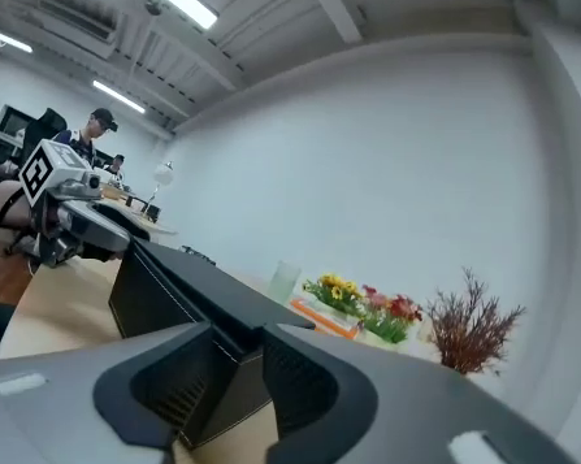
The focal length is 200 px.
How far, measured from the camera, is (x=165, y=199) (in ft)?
8.87

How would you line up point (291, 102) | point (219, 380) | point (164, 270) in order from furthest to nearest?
point (291, 102), point (164, 270), point (219, 380)

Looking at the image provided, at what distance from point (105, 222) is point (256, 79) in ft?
8.21

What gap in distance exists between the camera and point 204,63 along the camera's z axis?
172.0 centimetres

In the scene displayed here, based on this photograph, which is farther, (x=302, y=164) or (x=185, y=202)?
(x=185, y=202)

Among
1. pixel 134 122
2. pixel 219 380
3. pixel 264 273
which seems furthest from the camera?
pixel 134 122

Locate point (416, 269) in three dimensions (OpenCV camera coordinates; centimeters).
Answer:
(55.9, 16.2, 82.9)

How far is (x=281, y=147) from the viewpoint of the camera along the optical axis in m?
1.51

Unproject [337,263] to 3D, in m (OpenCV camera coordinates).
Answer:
(0.247, 0.162, 1.044)

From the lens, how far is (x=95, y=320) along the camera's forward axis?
0.493ft

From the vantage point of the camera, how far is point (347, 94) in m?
1.27

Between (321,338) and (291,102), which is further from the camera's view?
(291,102)

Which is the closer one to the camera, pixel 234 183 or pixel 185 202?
pixel 234 183

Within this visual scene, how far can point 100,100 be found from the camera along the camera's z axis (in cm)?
232.9

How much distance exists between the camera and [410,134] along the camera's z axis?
98.2 centimetres

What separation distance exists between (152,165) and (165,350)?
4.73m

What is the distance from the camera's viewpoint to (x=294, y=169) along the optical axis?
1.38 m

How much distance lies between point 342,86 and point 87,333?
1.81 m

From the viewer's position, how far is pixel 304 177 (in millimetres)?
1311

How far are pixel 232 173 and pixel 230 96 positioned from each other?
50.11 inches

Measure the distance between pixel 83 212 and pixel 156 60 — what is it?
358.8cm

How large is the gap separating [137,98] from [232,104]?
8.887ft

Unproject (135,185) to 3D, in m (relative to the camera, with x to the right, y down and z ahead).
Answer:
(-3.285, -1.041, 3.329)
